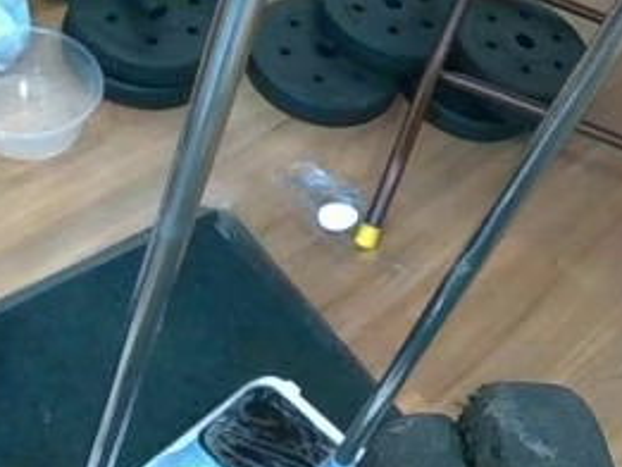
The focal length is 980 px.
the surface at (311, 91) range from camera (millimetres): 1177
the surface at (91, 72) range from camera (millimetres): 1100
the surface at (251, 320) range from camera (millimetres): 1003
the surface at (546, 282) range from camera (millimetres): 1143
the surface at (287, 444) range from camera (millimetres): 852
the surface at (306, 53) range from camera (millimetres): 1216
